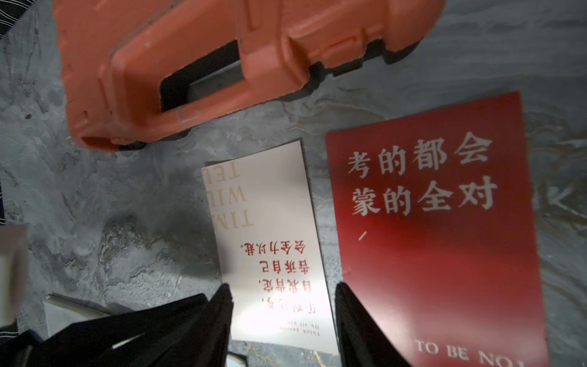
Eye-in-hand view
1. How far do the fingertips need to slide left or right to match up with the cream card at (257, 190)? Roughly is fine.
Left: 2 centimeters.
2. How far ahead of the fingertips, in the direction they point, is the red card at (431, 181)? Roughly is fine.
~4 centimeters.
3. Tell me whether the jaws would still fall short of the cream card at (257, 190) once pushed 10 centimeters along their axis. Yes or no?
No.
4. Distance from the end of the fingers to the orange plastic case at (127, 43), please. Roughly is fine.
~17 centimeters.
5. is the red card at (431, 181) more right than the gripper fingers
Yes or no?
Yes.
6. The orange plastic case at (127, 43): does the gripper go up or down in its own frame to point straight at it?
Up.
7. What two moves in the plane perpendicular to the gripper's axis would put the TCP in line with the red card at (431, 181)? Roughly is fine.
Right: 8 centimeters and up: 4 centimeters.
